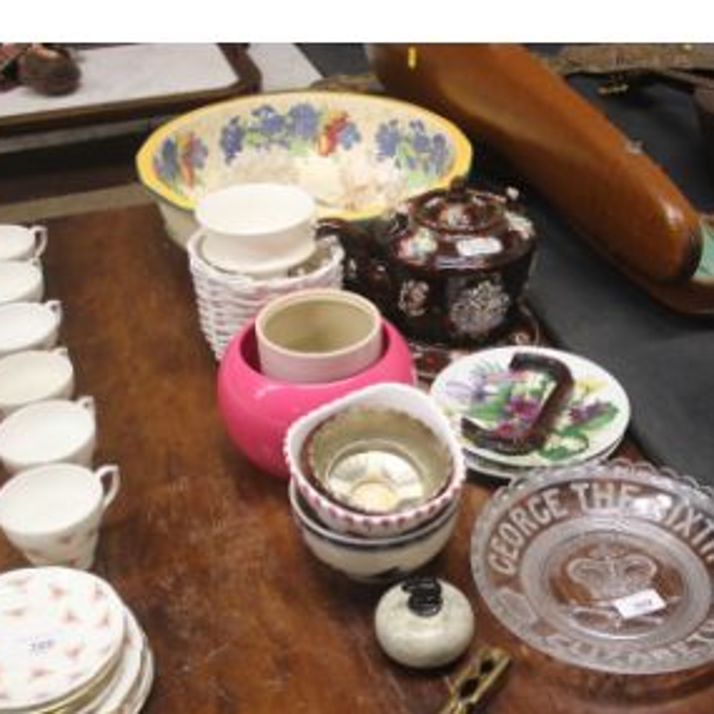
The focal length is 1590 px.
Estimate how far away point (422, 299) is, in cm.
150.9
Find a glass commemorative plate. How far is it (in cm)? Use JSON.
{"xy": [620, 567], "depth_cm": 135.6}
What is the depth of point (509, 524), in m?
1.37
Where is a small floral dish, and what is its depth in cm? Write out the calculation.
Position in the image: (301, 154)
Edge pixels: (136, 161), (469, 146)
Size in pixels = √((469 − 136)² + (161 − 146)²) = 333 px
Actual size ≈ 37.6 cm
Depth = focal length × actual size / size in pixels = 1590 × 37.6 / 333 = 179.5 cm
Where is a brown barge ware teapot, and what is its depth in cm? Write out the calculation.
Position in the image: (444, 264)
Edge pixels: (346, 266), (532, 259)
Size in pixels = √((532 − 346)² + (266 − 259)²) = 186 px
Actual size ≈ 17.7 cm
Depth = focal length × actual size / size in pixels = 1590 × 17.7 / 186 = 151.3 cm
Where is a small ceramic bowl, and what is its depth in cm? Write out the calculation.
Position in the image: (289, 402)
Edge pixels: (221, 417), (412, 357)
Size in pixels = √((412 − 221)² + (417 − 357)²) = 200 px
Actual size ≈ 17.3 cm
Depth = focal length × actual size / size in pixels = 1590 × 17.3 / 200 = 137.5 cm
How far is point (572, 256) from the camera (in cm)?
174.2
